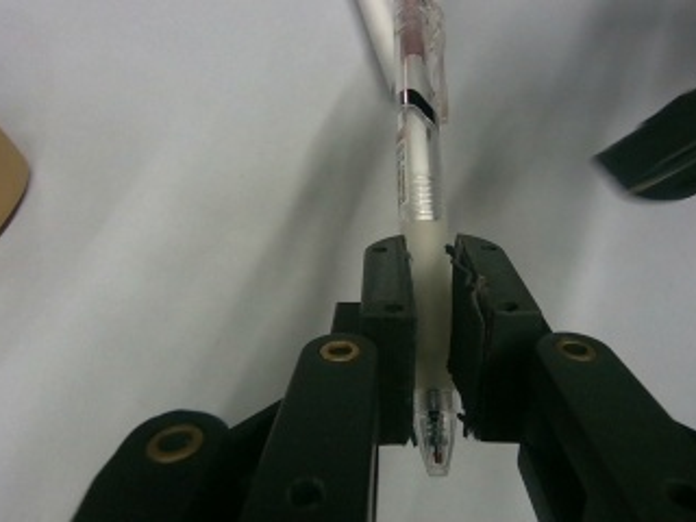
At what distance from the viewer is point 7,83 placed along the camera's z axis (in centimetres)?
21.2

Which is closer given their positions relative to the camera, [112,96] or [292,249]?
[292,249]

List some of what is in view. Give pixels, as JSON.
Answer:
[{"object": "clear plastic pen", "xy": [418, 164]}]

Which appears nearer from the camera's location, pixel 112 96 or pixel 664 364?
pixel 664 364

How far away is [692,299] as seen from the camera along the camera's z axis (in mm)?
179

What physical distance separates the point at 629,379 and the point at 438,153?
6.2 cm

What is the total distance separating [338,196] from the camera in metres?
0.19

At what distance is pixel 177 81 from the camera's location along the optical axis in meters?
0.21

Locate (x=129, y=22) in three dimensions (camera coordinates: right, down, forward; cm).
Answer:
(-10.0, -11.0, 22.5)

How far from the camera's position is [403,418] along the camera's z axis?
80mm

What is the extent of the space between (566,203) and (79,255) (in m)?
0.20

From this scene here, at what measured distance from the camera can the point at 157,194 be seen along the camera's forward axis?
0.637 feet

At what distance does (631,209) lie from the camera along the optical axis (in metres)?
0.19

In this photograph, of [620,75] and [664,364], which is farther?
[620,75]

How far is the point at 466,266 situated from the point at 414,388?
0.085 feet

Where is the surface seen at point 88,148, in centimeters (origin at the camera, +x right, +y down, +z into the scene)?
(-10.6, -4.6, 20.1)

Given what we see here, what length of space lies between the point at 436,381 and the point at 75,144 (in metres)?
0.19

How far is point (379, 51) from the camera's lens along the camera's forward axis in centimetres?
21.0
